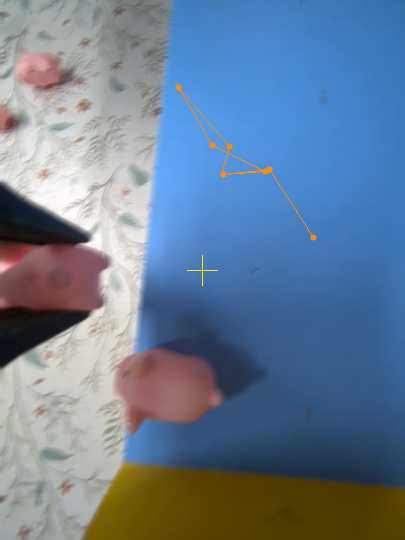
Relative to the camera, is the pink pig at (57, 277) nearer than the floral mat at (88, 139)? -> Yep.
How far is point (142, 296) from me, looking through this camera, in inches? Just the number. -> 5.2
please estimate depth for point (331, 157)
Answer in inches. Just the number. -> 5.3
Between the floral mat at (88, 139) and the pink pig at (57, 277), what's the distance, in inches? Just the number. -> 11.9
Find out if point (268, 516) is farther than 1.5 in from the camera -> Yep.
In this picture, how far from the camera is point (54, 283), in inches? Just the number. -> 2.9
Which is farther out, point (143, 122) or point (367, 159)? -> point (143, 122)
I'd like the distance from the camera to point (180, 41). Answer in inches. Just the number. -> 5.9
